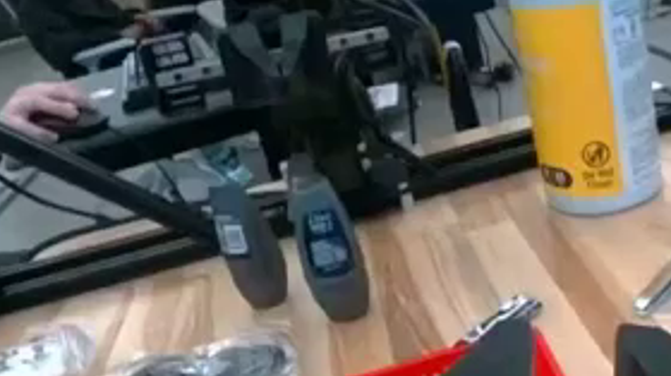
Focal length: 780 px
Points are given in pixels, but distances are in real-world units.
point column 389, row 202 → point column 358, row 348 length: 24.7cm.
more distant: point column 389, row 202 or point column 310, row 44: Point column 389, row 202.
depth reading for point column 260, row 10: 60.0cm.
point column 37, row 199 camera distance: 90.3cm.
distance camera to point column 358, row 348: 56.4cm.
lens-to-point column 317, row 235 distance: 59.1cm.
